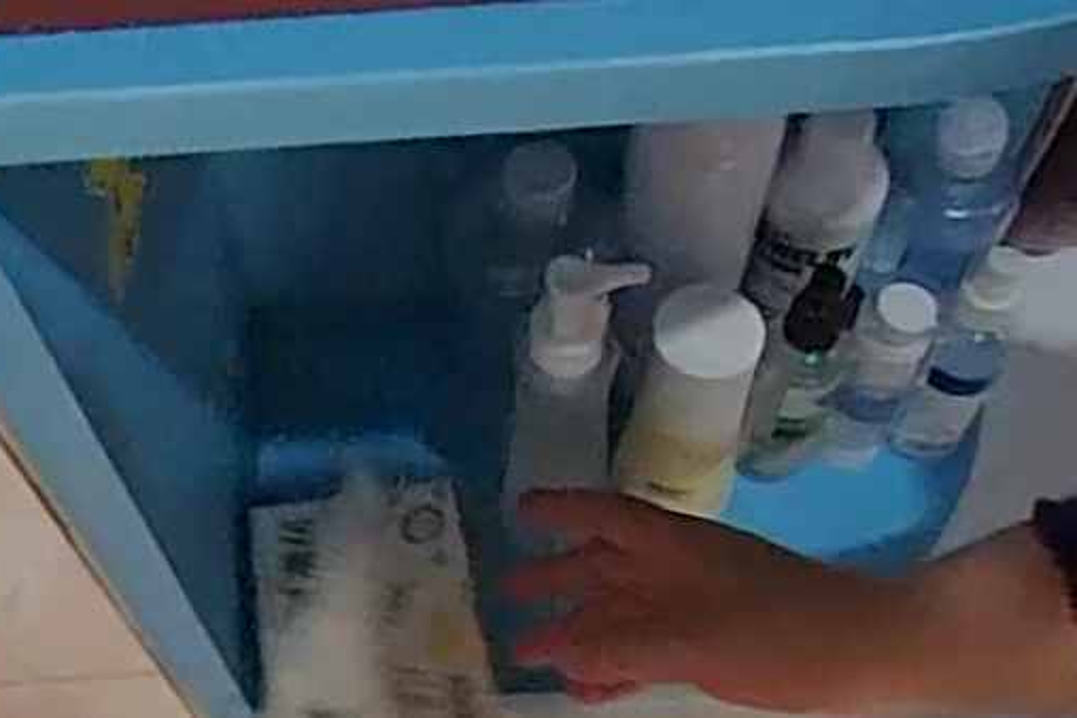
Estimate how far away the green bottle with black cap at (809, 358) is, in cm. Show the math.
Opposite edges: (829, 262), (766, 479)
True size ≈ 9.8 cm
Size in pixels = √((829 - 766)² + (479 - 262)²) = 226 px
Focal length ≈ 1350 px
Distance = focal length · true size / size in pixels = 1350 · 9.8 / 226 = 58.5 cm
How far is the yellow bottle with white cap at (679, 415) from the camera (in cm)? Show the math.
Opposite edges: (726, 288), (662, 506)
True size ≈ 9.5 cm
Size in pixels = √((726 - 662)² + (506 - 288)²) = 227 px
Distance = focal length · true size / size in pixels = 1350 · 9.5 / 227 = 56.5 cm
